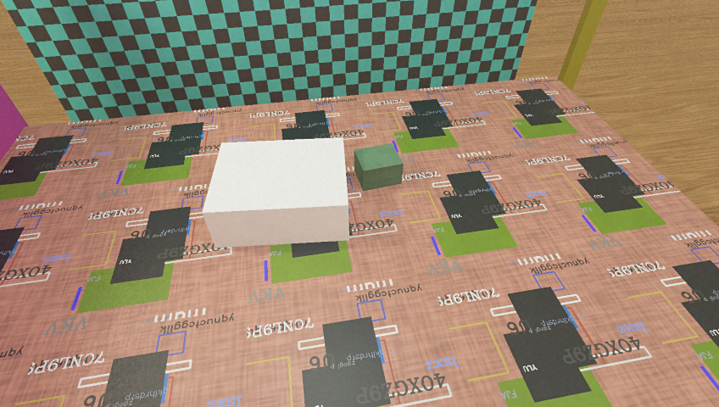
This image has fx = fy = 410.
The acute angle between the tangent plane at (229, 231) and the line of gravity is 0 degrees.
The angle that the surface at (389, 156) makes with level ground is 0 degrees.
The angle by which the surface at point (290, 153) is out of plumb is 90 degrees.
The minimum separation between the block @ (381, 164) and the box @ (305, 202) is 0.7 inches.
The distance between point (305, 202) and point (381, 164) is 6.5 inches.
